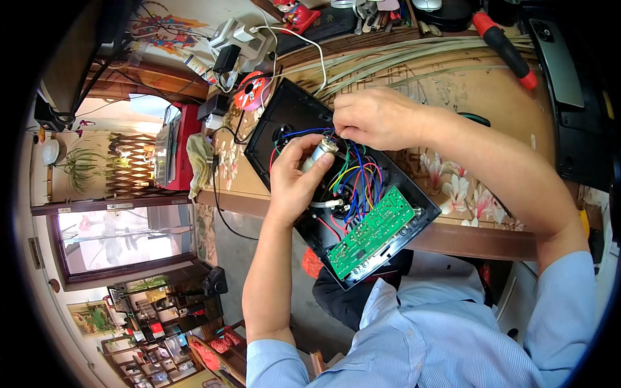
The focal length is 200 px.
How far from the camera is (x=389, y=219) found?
0.772 ft

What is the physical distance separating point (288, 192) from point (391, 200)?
13.4 centimetres

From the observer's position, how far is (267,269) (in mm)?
277

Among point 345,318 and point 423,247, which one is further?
point 345,318

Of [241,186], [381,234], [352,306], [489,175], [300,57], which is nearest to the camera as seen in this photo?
[489,175]

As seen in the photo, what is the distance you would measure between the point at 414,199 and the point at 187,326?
271.2cm

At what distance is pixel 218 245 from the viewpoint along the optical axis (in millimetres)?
1823

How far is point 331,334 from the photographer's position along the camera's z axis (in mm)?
1148

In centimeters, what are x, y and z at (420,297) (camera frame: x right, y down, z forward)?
(19.8, 20.1, 33.1)

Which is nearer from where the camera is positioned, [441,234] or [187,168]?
[441,234]

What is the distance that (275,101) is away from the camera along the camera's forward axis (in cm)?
36.5

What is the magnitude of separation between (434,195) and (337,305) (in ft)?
1.597

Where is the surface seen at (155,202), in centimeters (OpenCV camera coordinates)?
(-146.0, 3.6, 129.0)

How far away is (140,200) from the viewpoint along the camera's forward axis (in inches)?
52.28

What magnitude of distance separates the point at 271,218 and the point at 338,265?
0.123m

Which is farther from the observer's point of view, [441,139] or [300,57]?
[300,57]

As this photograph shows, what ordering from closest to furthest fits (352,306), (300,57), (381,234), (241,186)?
(381,234)
(300,57)
(241,186)
(352,306)

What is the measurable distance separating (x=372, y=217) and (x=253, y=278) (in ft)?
0.672

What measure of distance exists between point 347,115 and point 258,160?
0.866ft

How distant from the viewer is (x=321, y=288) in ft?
2.137

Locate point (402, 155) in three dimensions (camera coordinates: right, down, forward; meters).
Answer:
(0.121, -0.064, 0.278)

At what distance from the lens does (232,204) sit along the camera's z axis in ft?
1.596

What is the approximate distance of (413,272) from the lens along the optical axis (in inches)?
16.69
